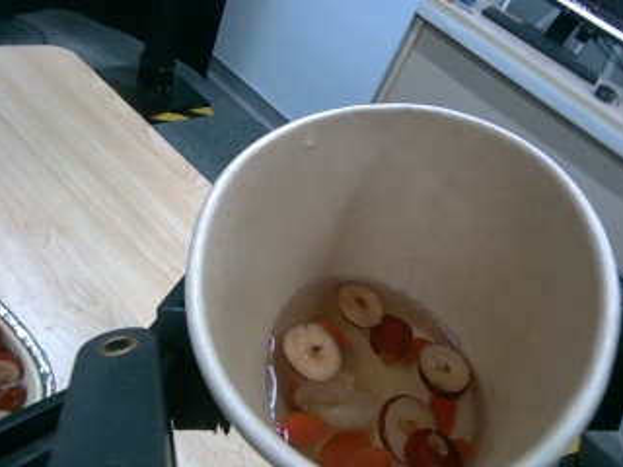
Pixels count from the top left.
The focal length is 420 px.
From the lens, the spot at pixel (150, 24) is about 1.50 m away.
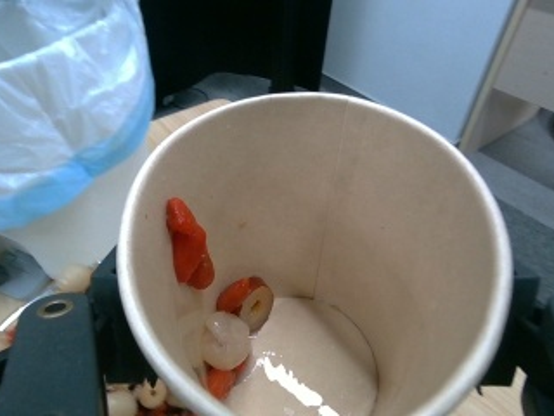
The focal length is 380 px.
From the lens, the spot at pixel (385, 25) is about 1.53 m away.
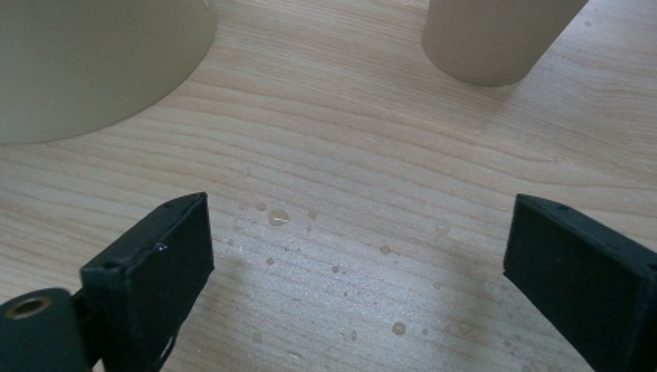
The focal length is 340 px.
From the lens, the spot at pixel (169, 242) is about 0.07 m away.
